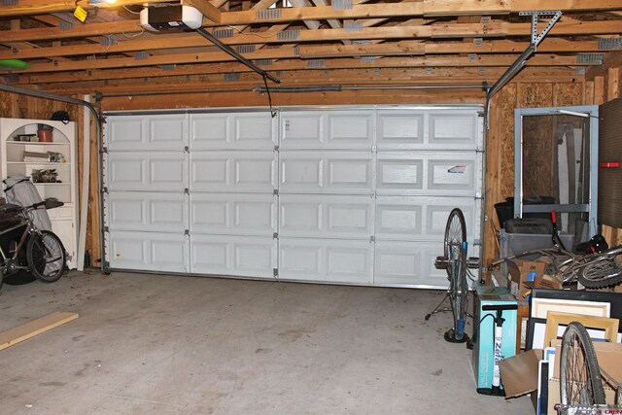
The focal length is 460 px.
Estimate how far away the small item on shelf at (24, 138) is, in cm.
643.8
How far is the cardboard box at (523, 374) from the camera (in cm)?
291.2
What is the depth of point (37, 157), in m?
6.484
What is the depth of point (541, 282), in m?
3.695
